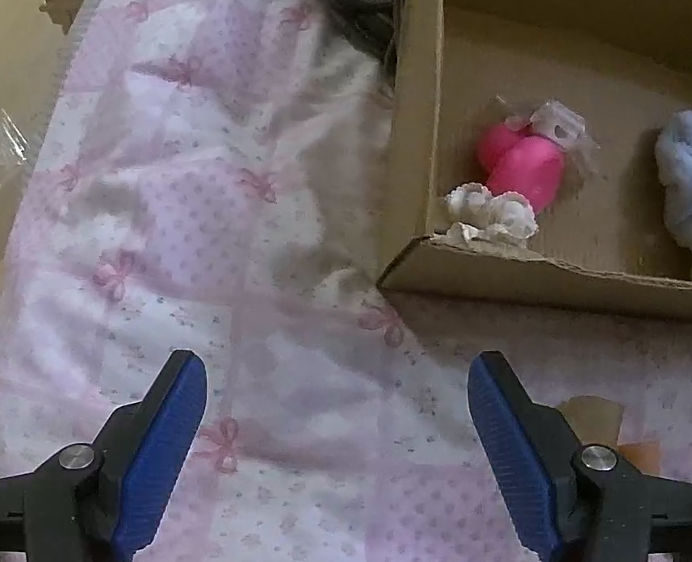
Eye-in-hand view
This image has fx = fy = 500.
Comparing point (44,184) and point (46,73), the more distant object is point (46,73).
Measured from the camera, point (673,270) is 0.24m away.
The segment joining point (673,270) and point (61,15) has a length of 1.10m.
